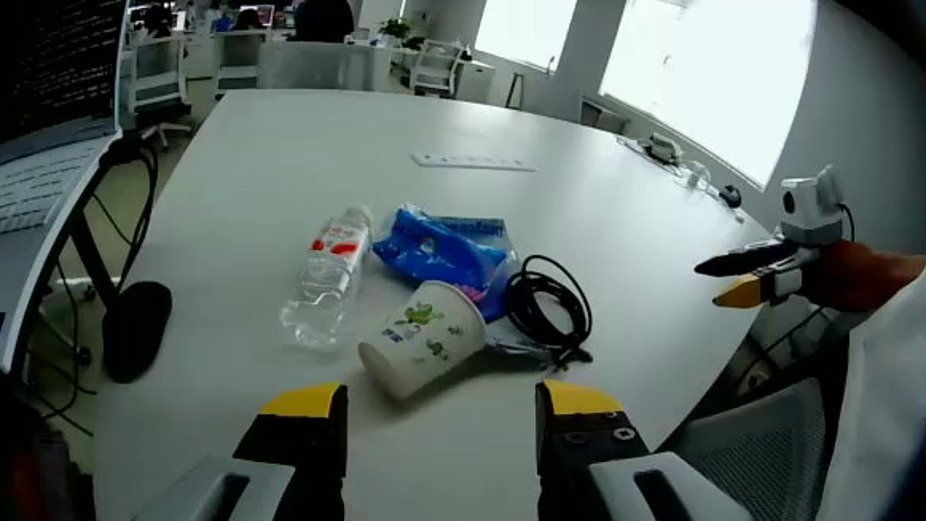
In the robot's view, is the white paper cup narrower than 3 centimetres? Nope
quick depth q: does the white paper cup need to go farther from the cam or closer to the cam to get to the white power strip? Farther
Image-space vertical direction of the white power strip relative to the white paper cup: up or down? Up
